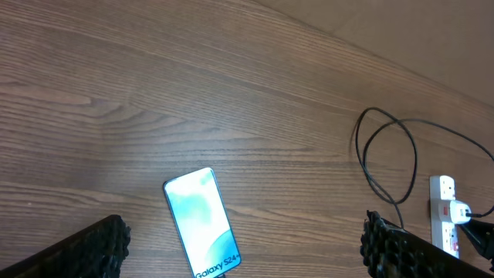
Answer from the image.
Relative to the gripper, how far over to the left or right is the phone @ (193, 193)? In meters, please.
Left 0.080 meters
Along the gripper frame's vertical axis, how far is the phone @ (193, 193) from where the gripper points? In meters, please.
Down 0.163 meters
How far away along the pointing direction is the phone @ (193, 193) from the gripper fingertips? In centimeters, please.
22.8 centimeters
